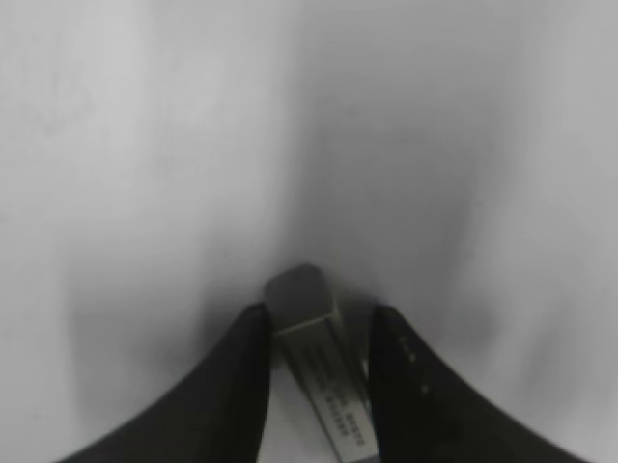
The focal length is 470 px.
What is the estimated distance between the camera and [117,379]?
0.423ft

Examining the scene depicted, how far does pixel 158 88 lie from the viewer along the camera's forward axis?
0.10m

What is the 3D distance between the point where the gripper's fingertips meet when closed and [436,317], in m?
0.03

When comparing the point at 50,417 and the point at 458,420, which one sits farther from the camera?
the point at 50,417

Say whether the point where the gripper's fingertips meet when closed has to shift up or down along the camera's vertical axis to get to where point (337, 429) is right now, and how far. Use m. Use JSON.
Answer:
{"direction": "down", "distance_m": 0.022}

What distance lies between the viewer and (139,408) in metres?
0.13

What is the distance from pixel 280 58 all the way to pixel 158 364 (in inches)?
3.35

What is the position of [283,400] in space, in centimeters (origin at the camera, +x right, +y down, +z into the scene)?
(-0.7, 5.3, 13.5)

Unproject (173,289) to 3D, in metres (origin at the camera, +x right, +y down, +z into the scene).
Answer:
(-0.034, 0.019, 0.119)

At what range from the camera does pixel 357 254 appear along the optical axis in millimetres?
117

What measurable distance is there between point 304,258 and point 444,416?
0.05 m

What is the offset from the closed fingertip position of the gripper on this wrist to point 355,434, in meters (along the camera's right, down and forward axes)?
(0.010, 0.023, 0.007)

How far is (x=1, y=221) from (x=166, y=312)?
43mm

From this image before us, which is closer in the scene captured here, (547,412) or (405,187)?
(405,187)

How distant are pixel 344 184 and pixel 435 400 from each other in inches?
2.00

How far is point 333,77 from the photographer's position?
0.10 m

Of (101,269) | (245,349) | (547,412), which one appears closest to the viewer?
(245,349)

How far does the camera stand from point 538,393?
0.450 ft

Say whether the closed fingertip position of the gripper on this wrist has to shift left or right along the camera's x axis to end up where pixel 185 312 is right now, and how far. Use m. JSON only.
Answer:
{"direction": "left", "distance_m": 0.034}

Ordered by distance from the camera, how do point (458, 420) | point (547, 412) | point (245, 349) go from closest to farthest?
1. point (458, 420)
2. point (245, 349)
3. point (547, 412)

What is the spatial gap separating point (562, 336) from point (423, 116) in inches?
2.92

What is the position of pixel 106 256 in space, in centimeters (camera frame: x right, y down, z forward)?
(-4.8, 1.0, 11.4)

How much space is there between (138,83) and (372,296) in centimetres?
7.4

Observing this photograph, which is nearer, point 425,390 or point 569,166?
point 425,390

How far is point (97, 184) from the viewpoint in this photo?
0.11 m

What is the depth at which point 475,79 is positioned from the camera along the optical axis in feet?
0.33

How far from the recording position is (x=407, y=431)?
81 mm
